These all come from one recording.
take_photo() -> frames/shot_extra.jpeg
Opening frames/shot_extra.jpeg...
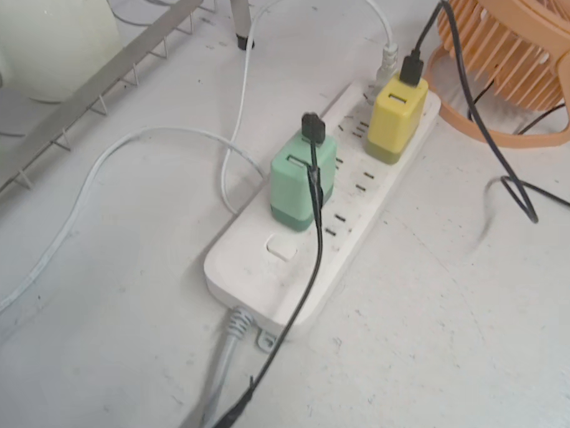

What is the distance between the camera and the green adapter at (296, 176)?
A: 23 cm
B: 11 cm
A
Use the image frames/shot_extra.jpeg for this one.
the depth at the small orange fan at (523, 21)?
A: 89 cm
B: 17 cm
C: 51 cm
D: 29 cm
D
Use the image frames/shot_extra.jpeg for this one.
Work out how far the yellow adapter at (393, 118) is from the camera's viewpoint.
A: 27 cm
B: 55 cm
A
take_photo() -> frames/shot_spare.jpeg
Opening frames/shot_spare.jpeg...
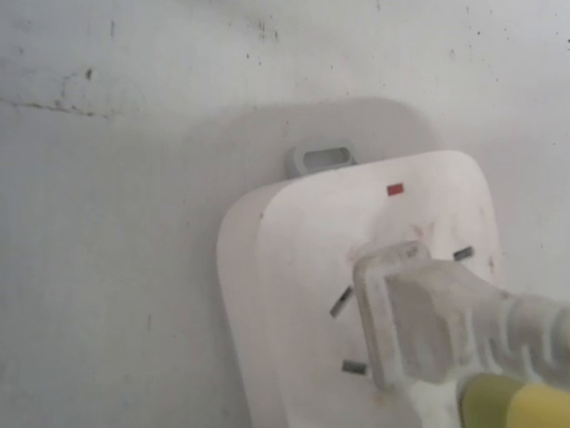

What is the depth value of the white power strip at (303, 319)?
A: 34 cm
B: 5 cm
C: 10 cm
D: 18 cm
C
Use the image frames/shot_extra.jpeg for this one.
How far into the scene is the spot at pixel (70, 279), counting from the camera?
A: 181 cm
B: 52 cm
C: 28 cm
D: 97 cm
C
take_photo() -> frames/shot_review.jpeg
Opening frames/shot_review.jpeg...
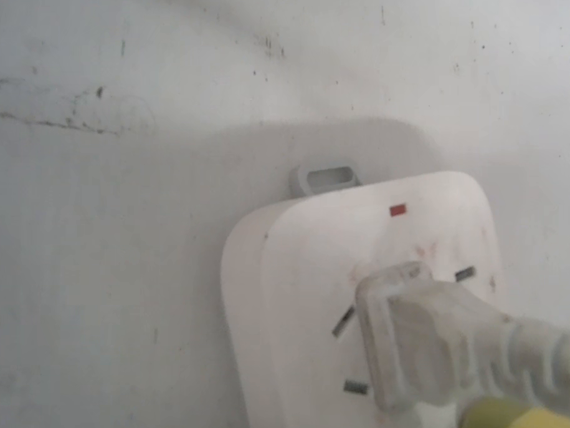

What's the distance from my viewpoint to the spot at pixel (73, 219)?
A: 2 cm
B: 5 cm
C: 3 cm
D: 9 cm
D
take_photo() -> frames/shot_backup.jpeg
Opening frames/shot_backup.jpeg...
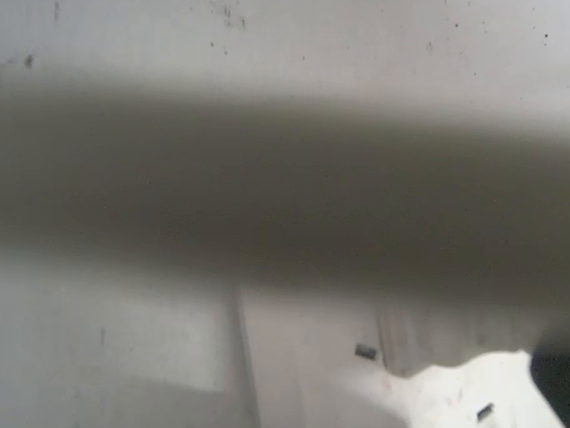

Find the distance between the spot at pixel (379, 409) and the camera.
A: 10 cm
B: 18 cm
A
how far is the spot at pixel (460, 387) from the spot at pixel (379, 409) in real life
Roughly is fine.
3 cm
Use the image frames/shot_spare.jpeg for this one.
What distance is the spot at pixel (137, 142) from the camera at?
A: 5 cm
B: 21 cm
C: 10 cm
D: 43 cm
C
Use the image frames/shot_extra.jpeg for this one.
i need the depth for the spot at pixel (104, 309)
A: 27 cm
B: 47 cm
A
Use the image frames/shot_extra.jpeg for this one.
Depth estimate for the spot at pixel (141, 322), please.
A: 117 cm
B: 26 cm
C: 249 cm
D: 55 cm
B
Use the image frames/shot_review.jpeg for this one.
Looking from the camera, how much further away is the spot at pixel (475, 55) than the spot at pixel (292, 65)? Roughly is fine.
5 cm
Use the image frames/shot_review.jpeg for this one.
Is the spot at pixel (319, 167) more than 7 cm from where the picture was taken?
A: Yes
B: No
A
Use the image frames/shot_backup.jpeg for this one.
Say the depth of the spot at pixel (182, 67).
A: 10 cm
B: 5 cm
A
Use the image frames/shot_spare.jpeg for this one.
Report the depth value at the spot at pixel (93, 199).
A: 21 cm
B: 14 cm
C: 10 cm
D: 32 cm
C
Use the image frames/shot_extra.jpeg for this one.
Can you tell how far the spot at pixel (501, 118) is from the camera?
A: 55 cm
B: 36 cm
B
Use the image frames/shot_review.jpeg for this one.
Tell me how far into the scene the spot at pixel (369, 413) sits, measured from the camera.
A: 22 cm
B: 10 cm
B
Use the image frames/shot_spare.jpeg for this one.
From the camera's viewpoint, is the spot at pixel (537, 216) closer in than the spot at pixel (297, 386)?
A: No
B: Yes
A
